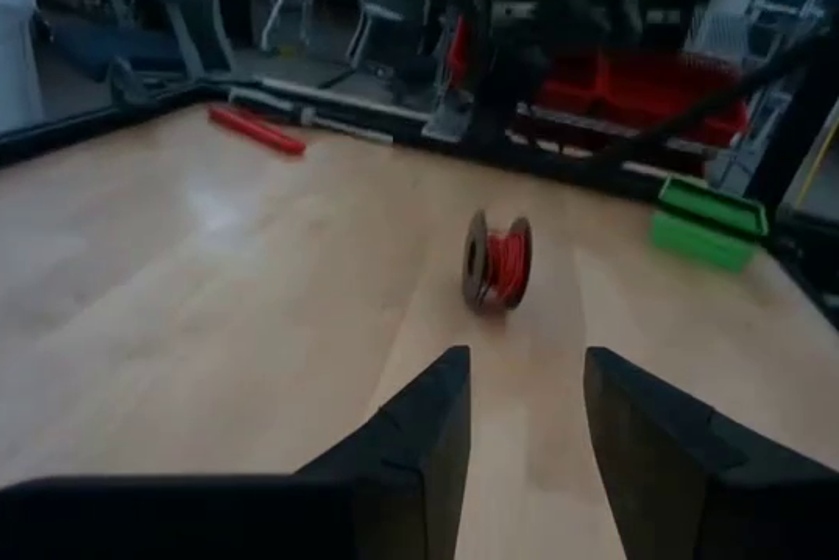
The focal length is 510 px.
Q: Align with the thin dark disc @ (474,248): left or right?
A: Left.
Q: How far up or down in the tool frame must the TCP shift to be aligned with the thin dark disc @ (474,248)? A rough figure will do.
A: Down by 4cm.
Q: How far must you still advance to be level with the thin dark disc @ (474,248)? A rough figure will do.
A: 25cm.
